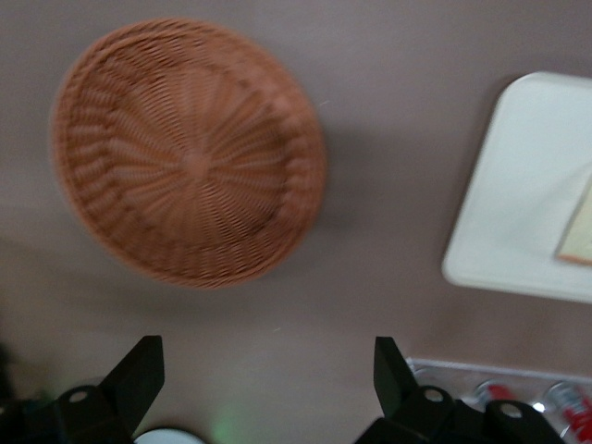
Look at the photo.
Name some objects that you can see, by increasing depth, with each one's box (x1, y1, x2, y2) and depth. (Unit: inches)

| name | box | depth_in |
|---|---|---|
| brown wicker basket | [53, 19, 326, 288] | 16.6 |
| white plastic tray | [443, 73, 592, 302] | 16.8 |

